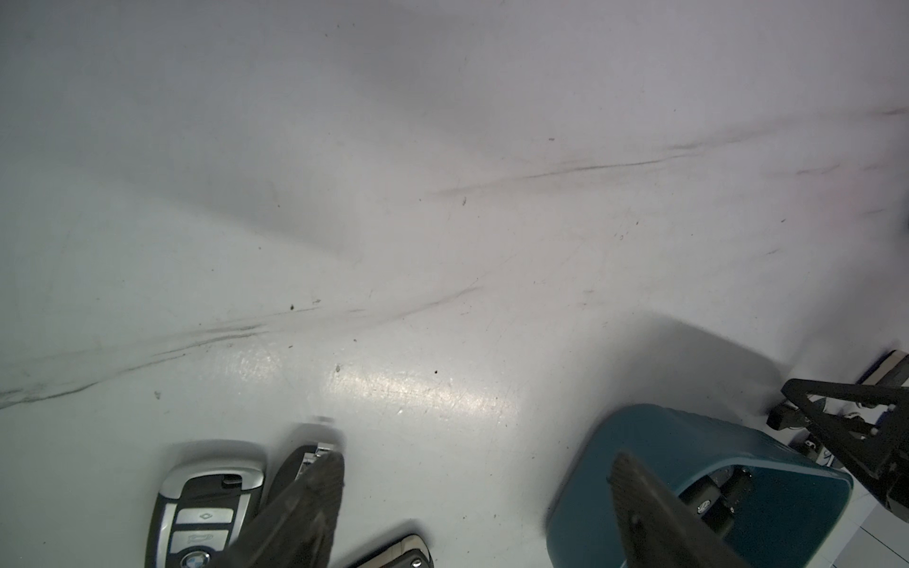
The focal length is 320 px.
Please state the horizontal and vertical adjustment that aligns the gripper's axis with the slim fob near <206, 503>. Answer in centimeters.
left by 11.9 centimeters; down by 6.2 centimeters

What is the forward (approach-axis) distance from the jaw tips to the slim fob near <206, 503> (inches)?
1.0 inches

